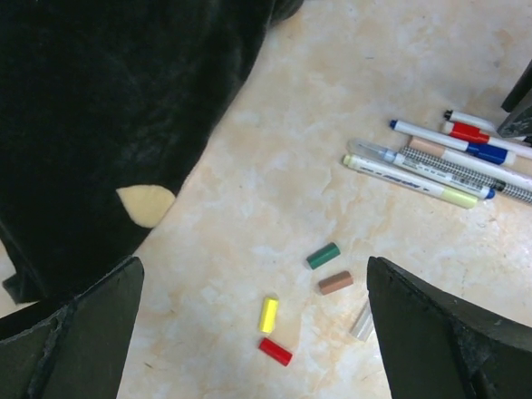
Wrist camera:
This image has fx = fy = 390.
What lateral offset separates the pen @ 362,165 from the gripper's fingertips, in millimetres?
Taken left-right from the claw, the pen @ 362,165 is located 102 millimetres right.
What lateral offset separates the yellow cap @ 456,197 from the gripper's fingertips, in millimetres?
Taken left-right from the claw, the yellow cap @ 456,197 is located 183 millimetres right.
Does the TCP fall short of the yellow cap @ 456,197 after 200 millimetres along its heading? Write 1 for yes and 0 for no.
0
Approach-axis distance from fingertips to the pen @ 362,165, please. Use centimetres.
For the fingertips to be even with the pen @ 362,165, the arm must advance 19.1 centimetres.
